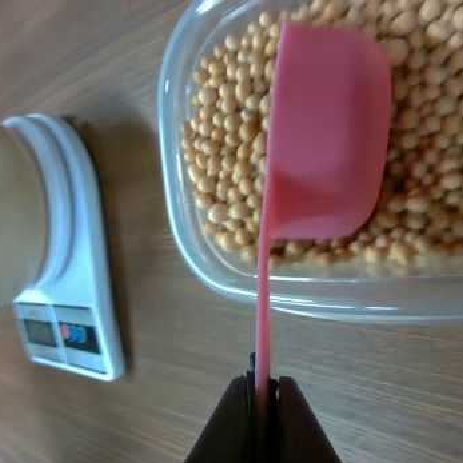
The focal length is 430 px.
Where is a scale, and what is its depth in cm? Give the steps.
Pixel: (63, 306)
Edges: (36, 113), (74, 371)
Apparent size = sqrt((74 - 36)**2 + (371 - 113)**2) = 261 px
Physical size ~ 21.5 cm
Distance from the camera = focal length * physical size / apparent size = 430 * 21.5 / 261 = 35.4 cm
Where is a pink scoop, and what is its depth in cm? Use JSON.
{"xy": [330, 111], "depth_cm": 12.0}
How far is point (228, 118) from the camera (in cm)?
17.2
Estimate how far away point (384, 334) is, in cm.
20.1
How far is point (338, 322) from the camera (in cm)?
21.6
